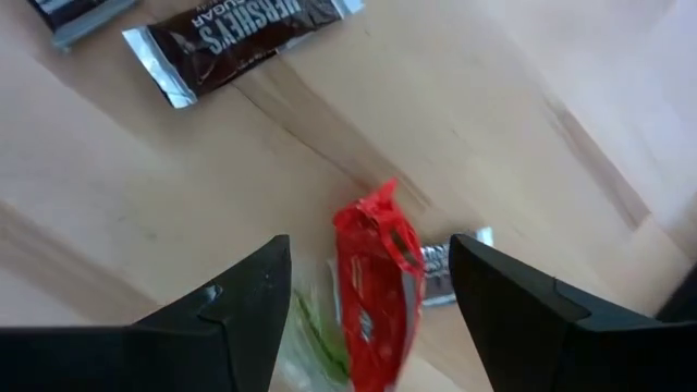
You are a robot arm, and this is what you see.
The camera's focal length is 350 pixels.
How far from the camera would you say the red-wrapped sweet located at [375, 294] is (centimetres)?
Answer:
13.0 cm
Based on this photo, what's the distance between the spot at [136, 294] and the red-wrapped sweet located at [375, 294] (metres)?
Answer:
0.089 m
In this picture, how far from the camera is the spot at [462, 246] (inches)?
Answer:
3.8 in
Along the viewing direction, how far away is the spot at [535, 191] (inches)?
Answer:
6.5 in
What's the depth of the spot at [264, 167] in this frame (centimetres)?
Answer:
13.6 cm
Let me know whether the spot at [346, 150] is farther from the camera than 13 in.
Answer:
No
